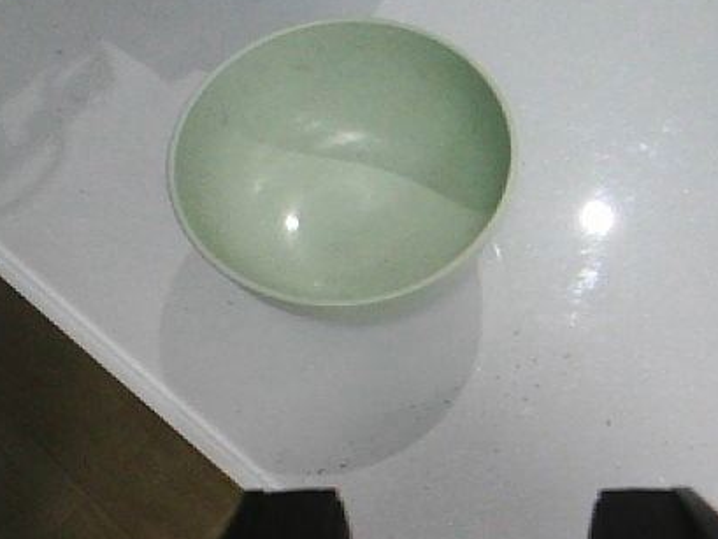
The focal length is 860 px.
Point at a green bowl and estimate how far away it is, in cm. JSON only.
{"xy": [339, 157], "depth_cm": 39.8}
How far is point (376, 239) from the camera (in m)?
0.383
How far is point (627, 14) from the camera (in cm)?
44.3
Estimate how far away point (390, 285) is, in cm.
37.0
